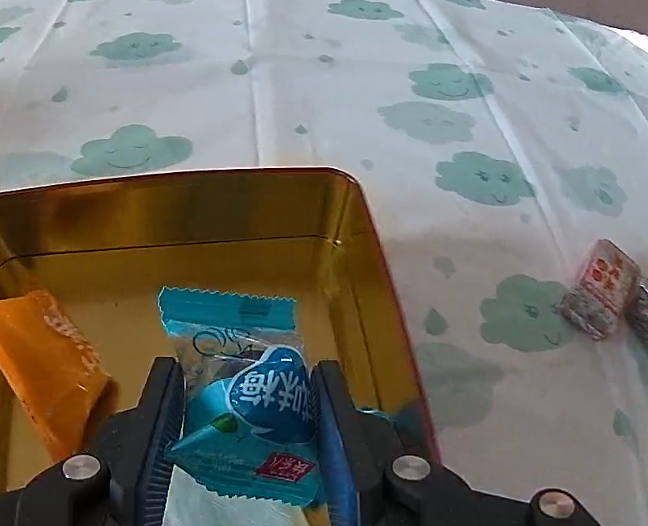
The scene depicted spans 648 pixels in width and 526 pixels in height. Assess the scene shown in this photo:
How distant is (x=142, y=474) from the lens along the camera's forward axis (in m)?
0.073

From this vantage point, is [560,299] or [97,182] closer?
[97,182]

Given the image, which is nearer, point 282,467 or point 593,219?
point 282,467

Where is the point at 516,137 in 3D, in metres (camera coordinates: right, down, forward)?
(0.136, -0.085, 0.320)

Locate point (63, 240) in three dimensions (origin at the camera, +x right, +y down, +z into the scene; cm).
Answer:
(-11.9, -1.0, 20.5)

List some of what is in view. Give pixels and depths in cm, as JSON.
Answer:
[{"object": "table", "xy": [332, 88], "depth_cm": 32.0}, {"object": "blue packet", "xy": [252, 418], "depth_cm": 9.9}]

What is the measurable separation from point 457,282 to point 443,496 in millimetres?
181

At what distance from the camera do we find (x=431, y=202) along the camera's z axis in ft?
0.893

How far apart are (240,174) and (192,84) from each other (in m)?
0.145

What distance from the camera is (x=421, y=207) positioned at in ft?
0.881

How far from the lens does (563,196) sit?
0.293 metres

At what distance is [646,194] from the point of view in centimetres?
31.2

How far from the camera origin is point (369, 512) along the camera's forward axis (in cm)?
7.1

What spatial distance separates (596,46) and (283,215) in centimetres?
44.8

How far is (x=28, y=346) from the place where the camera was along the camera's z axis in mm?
150

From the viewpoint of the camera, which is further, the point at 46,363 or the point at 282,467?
the point at 46,363

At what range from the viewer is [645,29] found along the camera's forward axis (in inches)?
44.13

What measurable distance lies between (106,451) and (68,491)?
0.014 m
